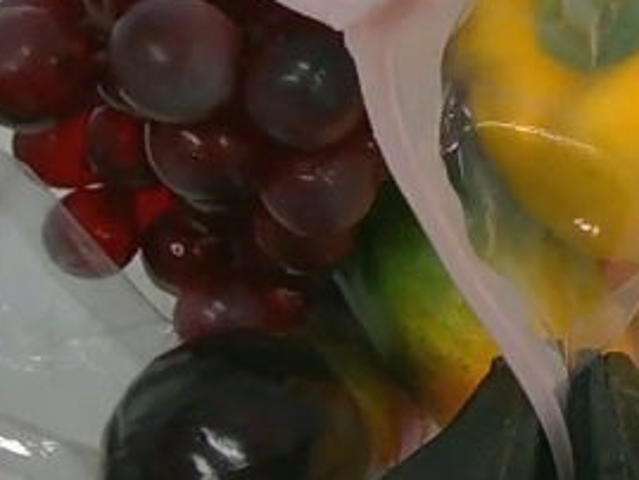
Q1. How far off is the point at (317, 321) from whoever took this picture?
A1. Looks like 20.1 cm.

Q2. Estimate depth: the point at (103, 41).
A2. Looks like 18.7 cm.

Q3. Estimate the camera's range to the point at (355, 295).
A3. Looks like 20.1 cm.

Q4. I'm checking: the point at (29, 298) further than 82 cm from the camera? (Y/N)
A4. N

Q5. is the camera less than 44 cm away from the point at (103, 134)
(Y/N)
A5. Y

